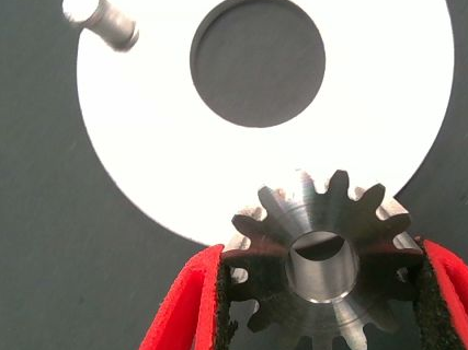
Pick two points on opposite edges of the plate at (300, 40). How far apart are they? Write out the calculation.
True span: about 13.3 cm
Endpoints: (79, 101), (445, 1)
Span in the image = sqrt((445 - 79)^2 + (101 - 1)^2) = 379 px
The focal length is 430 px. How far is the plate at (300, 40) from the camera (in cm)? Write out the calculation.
Depth = focal length * true span / span in the image = 430 * 13.3 / 379 = 15.1 cm
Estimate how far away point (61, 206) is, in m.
0.159
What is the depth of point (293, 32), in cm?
15.3
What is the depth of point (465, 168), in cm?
14.7
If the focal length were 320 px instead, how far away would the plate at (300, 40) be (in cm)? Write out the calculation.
Depth = focal length * true span / span in the image = 320 * 13.3 / 379 = 11.2 cm
